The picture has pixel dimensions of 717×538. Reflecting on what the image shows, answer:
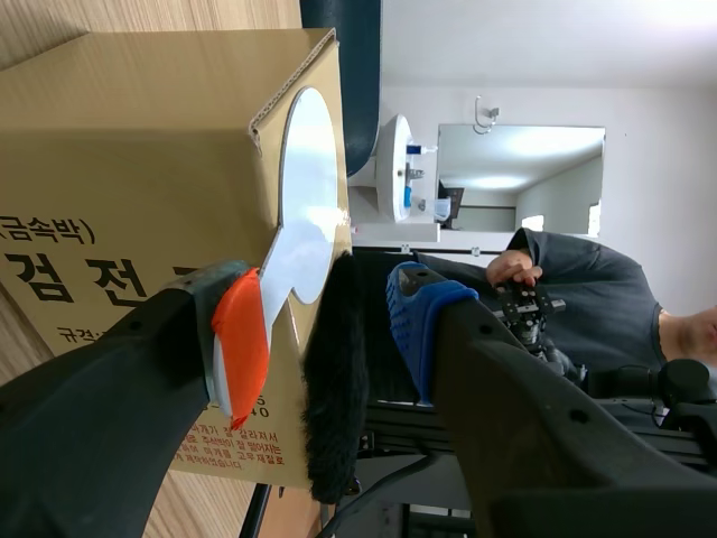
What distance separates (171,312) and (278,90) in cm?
6.8

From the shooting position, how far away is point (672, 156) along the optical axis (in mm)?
2281

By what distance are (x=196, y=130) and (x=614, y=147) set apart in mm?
2696

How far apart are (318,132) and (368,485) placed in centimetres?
87.4

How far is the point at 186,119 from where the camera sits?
3.91 inches

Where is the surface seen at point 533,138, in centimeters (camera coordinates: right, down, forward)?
(96.1, -73.0, 249.0)

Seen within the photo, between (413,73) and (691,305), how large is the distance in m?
1.94

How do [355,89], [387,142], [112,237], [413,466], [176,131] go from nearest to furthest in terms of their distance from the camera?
[176,131] → [112,237] → [355,89] → [413,466] → [387,142]

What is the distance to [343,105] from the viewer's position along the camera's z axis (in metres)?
0.53

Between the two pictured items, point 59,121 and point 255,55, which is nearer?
point 59,121

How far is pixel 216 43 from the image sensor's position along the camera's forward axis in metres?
0.15

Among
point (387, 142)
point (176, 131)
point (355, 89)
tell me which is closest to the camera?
point (176, 131)

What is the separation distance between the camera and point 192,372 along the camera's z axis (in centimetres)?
8.5

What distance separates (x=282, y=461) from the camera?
0.19 meters

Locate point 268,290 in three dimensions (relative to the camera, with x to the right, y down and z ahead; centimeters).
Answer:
(-2.3, 0.6, 10.5)

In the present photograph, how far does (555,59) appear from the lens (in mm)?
2096

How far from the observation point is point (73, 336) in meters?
0.15

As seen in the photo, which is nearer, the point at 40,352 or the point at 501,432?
the point at 501,432

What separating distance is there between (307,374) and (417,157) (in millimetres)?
2457

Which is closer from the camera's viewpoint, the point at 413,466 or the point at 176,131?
the point at 176,131

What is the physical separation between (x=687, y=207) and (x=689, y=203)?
25mm

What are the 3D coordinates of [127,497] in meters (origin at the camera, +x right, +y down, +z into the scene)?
(-0.038, 0.036, 0.068)

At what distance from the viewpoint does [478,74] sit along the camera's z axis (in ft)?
7.58
